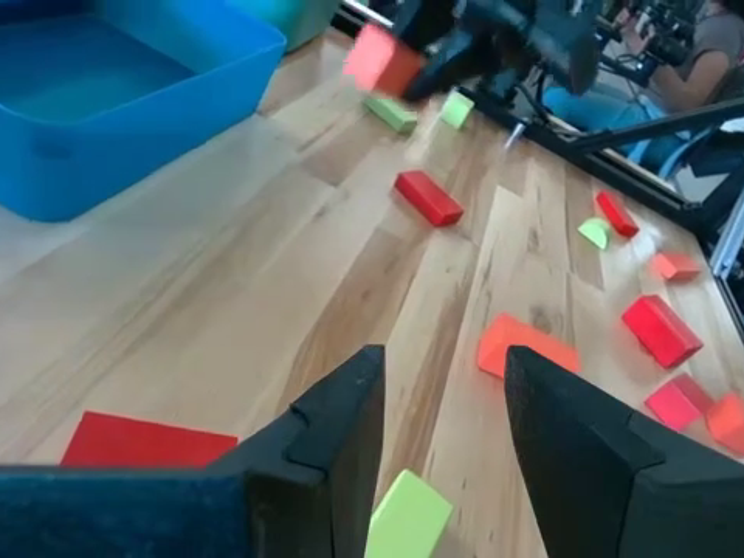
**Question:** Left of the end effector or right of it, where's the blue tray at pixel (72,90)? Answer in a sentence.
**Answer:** From the hand's current position, the blue tray at pixel (72,90) is to the left.

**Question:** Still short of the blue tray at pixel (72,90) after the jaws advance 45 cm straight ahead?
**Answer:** no

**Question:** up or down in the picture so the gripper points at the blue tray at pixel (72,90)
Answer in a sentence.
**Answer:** In the wrist camera image, pointing straight at the blue tray at pixel (72,90) requires the gripper to move up.

